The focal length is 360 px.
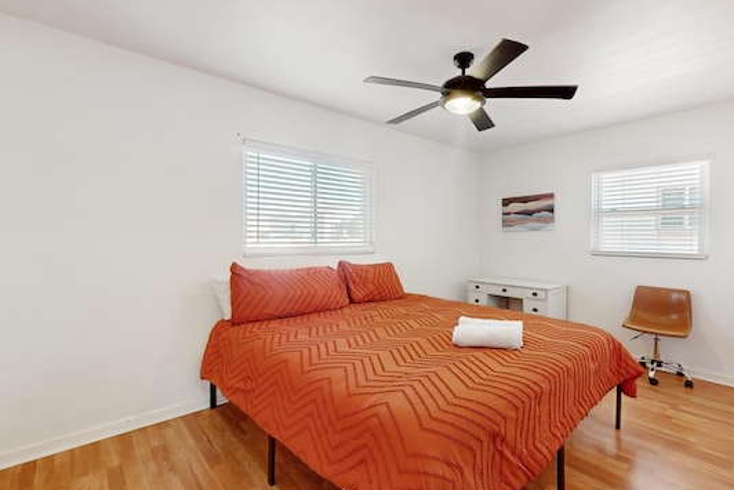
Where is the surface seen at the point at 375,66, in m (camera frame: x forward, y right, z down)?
(2.46, 0.06, -1.24)

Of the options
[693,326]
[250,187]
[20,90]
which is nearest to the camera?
[20,90]

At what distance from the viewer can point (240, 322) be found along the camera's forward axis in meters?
2.34

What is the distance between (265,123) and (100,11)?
4.05 feet

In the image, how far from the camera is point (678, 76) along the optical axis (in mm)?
2658

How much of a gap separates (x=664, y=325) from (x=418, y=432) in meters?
3.33

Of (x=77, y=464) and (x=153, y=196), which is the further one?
(x=153, y=196)

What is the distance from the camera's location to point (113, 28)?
1993mm

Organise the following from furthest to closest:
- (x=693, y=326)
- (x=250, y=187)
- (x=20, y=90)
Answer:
(x=693, y=326)
(x=250, y=187)
(x=20, y=90)

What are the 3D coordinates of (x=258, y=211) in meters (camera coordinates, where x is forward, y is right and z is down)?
(2.88, -0.90, -0.28)

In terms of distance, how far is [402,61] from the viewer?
238cm

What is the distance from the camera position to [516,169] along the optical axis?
180 inches

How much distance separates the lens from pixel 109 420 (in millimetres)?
2194

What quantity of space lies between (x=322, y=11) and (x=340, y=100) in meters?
1.21

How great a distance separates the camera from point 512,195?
463 centimetres

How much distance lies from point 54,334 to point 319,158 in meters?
2.28

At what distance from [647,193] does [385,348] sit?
342cm

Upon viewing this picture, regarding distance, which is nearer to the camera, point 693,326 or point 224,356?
point 224,356

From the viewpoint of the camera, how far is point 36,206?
194 cm

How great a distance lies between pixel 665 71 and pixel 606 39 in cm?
79

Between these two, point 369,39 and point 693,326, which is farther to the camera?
point 693,326

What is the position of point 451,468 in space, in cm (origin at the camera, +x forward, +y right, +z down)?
(110, 25, 68)

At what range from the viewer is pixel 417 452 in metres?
1.11
